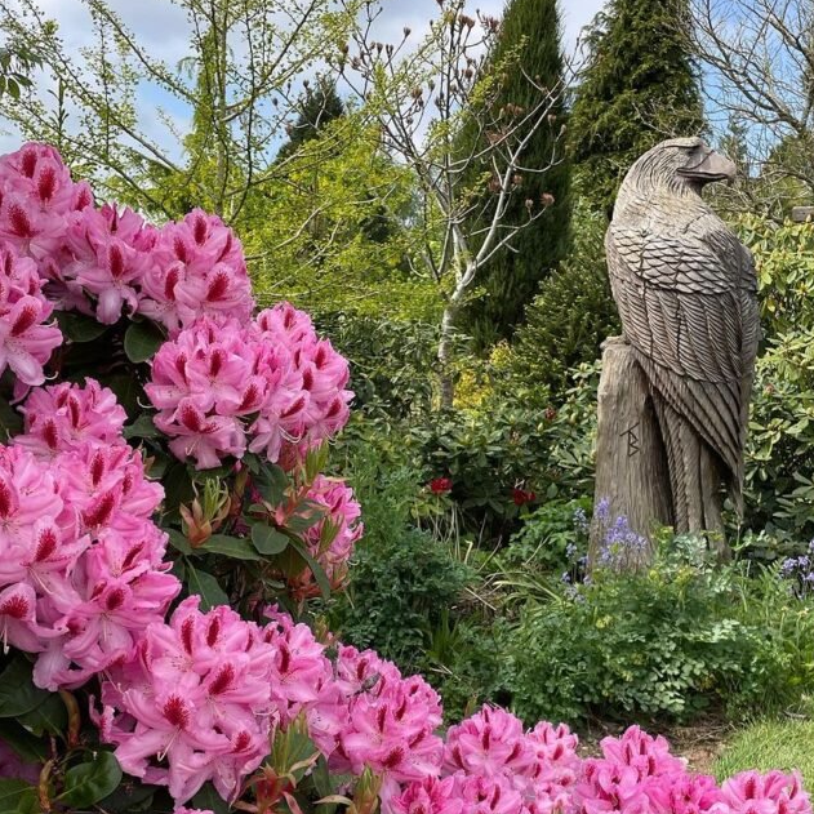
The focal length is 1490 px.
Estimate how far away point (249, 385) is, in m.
2.328
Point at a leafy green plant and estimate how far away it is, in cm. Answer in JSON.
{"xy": [676, 641], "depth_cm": 465.2}
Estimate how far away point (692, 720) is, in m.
4.663
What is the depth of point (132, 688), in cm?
219.2
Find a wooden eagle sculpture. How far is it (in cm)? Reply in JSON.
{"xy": [676, 347], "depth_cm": 486.6}
